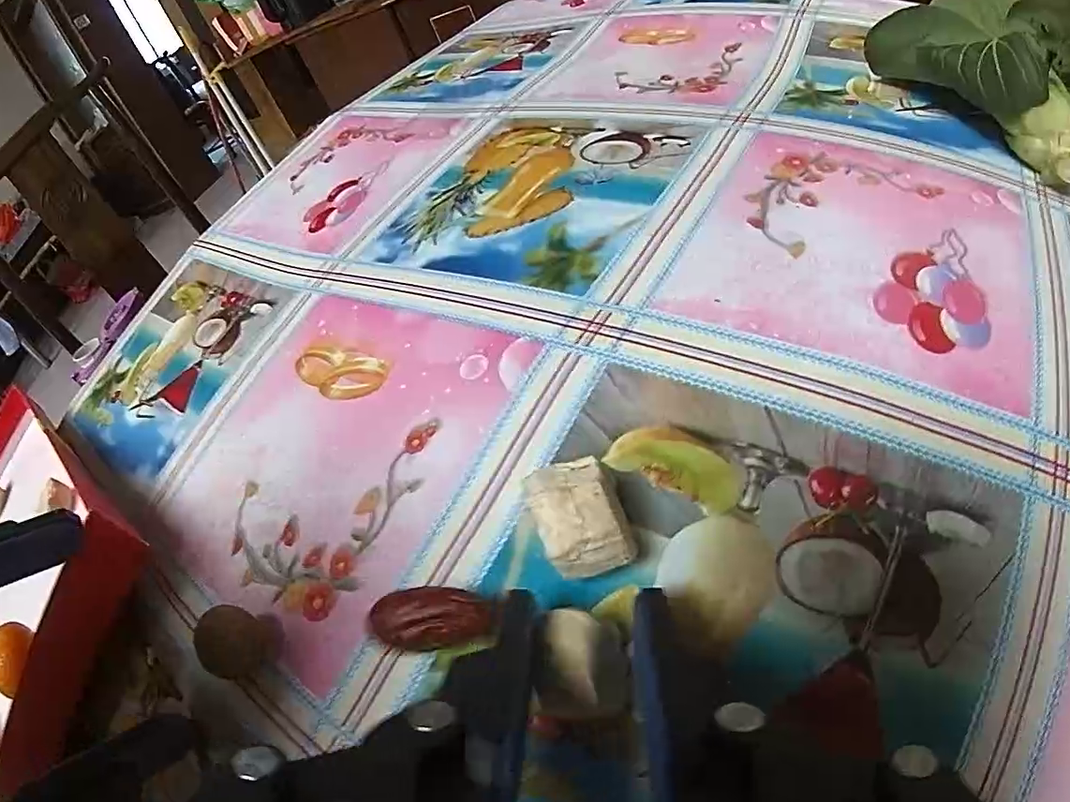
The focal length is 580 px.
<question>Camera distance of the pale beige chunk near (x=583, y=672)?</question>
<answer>11.4 cm</answer>
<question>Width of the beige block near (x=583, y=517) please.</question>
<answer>1.9 cm</answer>
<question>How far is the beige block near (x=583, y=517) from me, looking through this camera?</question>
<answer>12.3 cm</answer>
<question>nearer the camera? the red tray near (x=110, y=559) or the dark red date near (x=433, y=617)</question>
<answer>the dark red date</answer>
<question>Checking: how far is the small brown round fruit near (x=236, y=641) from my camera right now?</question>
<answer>13.7 cm</answer>
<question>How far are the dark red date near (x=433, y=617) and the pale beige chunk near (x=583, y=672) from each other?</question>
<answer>3.7 cm</answer>
